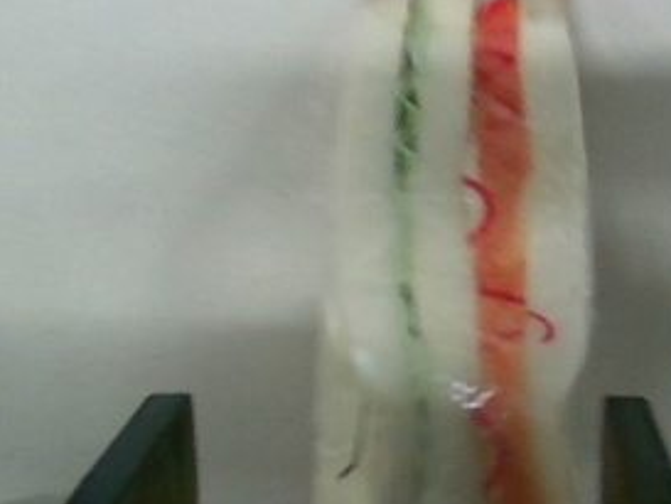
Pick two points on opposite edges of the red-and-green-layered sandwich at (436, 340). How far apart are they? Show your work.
Actual size: about 5.2 cm
Edge pixels: (320, 342), (588, 338)
Apparent size = sqrt((588 - 320)^2 + (342 - 338)^2) = 268 px
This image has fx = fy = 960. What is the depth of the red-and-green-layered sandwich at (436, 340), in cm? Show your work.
Depth = focal length * actual size / apparent size = 960 * 5.2 / 268 = 18.6 cm
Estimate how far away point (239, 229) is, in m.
0.234
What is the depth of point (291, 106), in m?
0.229
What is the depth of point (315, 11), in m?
0.225
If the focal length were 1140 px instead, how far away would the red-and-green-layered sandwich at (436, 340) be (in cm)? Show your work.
Depth = focal length * actual size / apparent size = 1140 * 5.2 / 268 = 22.1 cm
